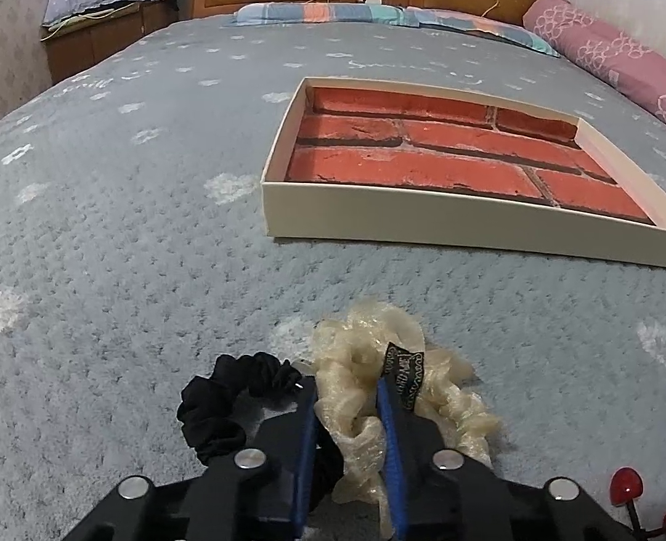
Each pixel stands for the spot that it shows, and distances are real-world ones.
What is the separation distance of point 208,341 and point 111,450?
0.216ft

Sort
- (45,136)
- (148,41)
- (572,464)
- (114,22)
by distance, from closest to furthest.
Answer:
(572,464) < (45,136) < (148,41) < (114,22)

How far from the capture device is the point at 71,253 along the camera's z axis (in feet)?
0.662

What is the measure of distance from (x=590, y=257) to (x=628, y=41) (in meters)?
1.440

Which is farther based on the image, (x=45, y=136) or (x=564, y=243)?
(x=45, y=136)

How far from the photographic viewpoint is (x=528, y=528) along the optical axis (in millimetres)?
56

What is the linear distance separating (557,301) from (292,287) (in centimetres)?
14.4

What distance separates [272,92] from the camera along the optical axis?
437 millimetres

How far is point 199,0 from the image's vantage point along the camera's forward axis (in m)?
1.400

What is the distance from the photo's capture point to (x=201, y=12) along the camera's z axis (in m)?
1.430

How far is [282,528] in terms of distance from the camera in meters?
0.060

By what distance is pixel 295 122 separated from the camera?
30.9cm

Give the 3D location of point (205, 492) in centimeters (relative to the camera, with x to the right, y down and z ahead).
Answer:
(-2.6, 4.3, 6.2)

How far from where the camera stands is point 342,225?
209mm

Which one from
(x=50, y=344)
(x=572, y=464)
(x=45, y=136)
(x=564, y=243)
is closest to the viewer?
(x=572, y=464)

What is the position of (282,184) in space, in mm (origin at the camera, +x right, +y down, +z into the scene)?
(-26, -45, 195)

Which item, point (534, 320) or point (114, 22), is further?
point (114, 22)

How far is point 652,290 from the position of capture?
19.5cm

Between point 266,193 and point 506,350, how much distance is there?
144 mm

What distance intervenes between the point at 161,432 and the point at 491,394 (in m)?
0.136

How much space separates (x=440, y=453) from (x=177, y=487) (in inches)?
2.30

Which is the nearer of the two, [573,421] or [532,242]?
[573,421]

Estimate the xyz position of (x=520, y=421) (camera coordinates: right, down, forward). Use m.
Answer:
(0.077, 0.061, 0.134)
